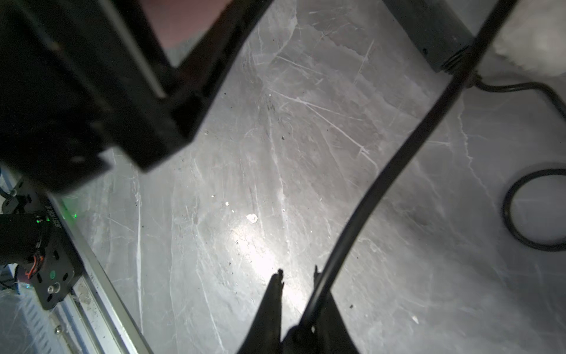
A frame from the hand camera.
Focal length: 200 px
- what is distance of the surface at x=423, y=195 to the camera
In inches, please. No need to be exact. Digits only.
= 7
- From where this photo was taken, how far away is the surface at x=140, y=325 (inches)? No need to be exact. Digits only.
= 10
- Which is more close to camera, the surface at x=126, y=240 or the surface at x=401, y=83?
= surface at x=401, y=83
- Work out how far the surface at x=214, y=267 is from the camera's viewpoint. In inches, please. No need to be exact. Digits only.
= 9
- how far away is the surface at x=517, y=272 from the camera in this shot
In inches, please. No need to be exact. Digits only.
= 6
- What's the distance to the surface at x=377, y=280 from the camera position (inches)? No need to be exact. Digits only.
= 7
